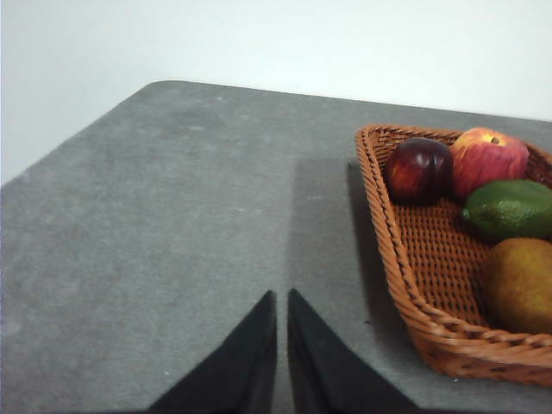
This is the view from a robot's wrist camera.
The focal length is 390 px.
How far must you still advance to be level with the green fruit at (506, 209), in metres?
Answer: About 0.19 m
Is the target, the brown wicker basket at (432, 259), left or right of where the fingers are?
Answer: Right
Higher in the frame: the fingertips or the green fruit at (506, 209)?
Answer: The green fruit at (506, 209)
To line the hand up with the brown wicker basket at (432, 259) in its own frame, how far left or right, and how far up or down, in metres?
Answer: Right: 0.12 m / down: 0.08 m
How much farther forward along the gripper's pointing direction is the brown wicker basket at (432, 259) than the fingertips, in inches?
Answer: About 7 in
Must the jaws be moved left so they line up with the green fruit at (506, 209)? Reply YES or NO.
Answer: NO
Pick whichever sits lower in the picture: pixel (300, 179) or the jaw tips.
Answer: The jaw tips
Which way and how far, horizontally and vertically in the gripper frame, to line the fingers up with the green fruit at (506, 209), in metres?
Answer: Right: 0.18 m / down: 0.04 m
